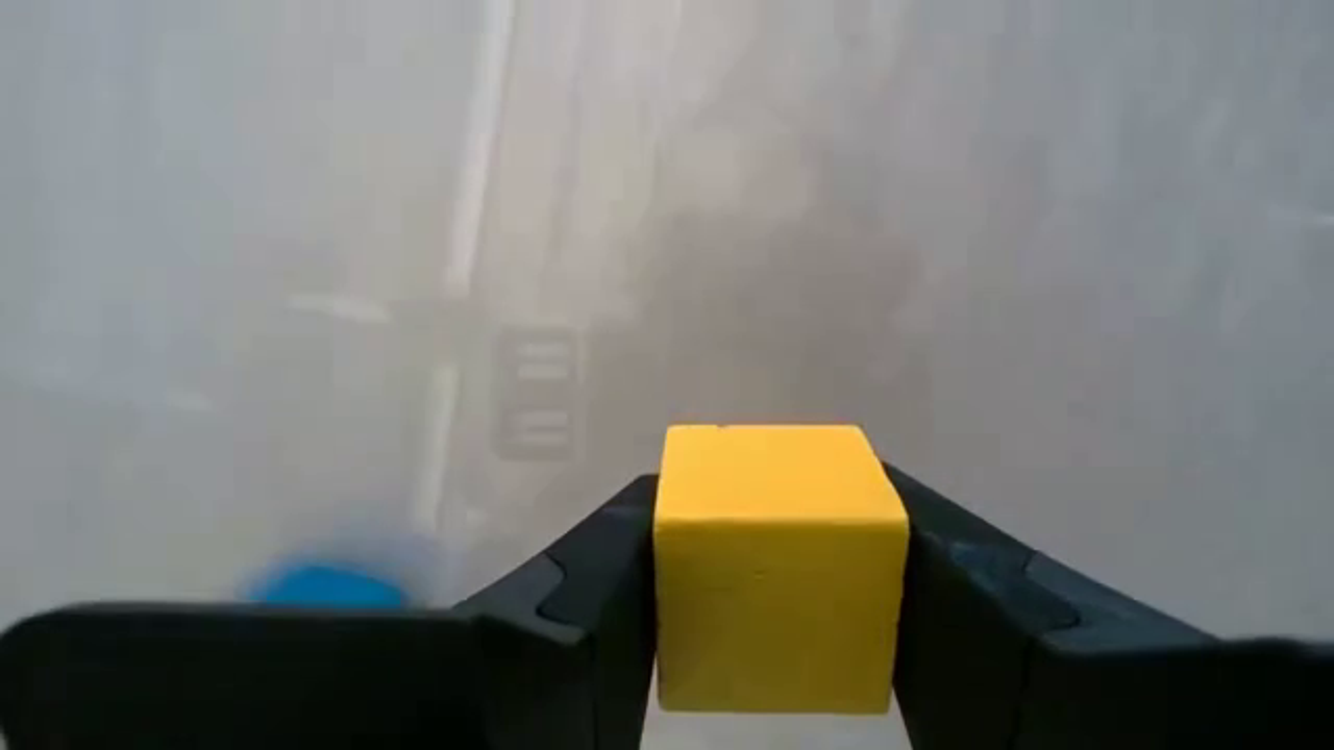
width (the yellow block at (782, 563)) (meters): 0.028
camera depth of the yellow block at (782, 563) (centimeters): 7.5
